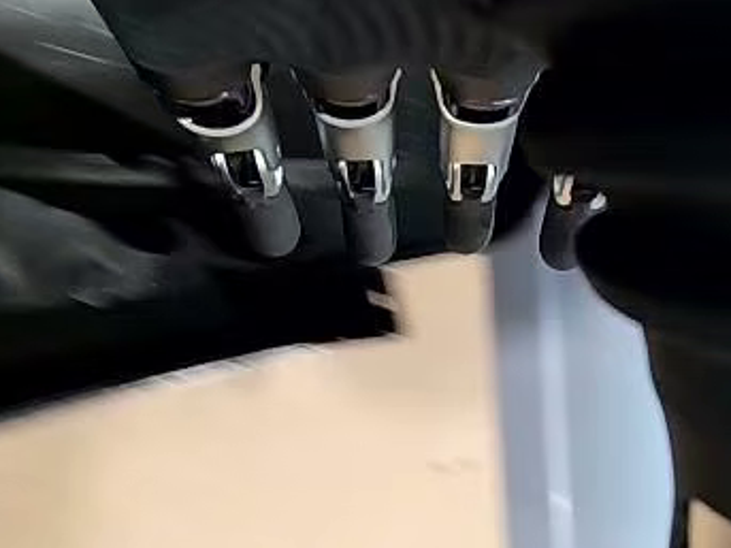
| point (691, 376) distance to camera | 6 cm |
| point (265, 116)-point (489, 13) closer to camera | point (489, 13) |
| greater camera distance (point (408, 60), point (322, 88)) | point (322, 88) |
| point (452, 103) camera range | 14 cm |
